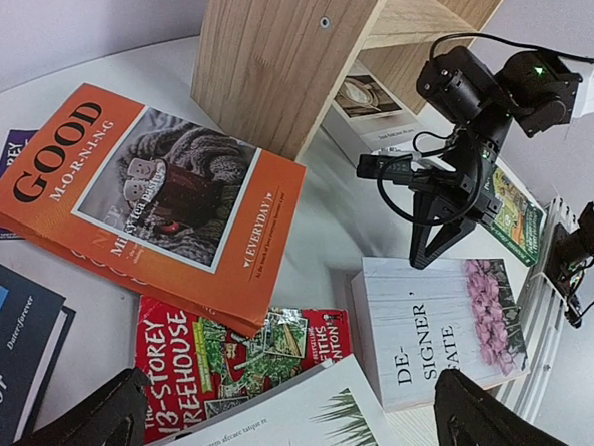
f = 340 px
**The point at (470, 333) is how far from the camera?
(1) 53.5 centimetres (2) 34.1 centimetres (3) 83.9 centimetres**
(2) 34.1 centimetres

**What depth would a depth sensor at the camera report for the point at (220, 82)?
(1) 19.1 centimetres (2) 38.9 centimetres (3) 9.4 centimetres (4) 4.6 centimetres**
(2) 38.9 centimetres

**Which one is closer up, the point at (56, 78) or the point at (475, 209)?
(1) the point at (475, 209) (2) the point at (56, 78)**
(1) the point at (475, 209)

